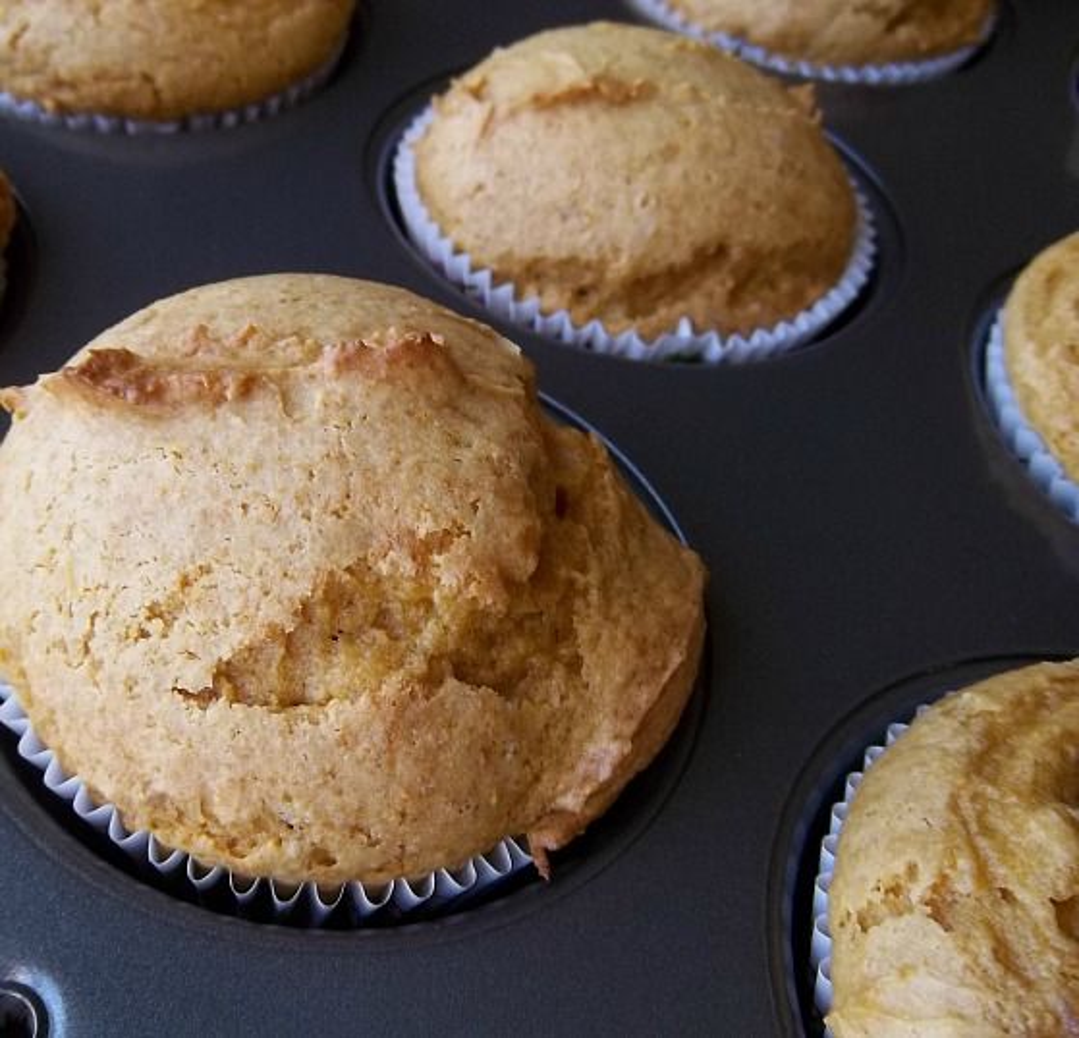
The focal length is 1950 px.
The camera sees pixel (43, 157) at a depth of 0.282m.
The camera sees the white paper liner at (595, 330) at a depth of 0.273m.
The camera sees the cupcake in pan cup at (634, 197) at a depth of 0.272m.
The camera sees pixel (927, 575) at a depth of 0.256m.
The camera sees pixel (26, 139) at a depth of 0.284m.
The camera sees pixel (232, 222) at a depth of 0.279m.
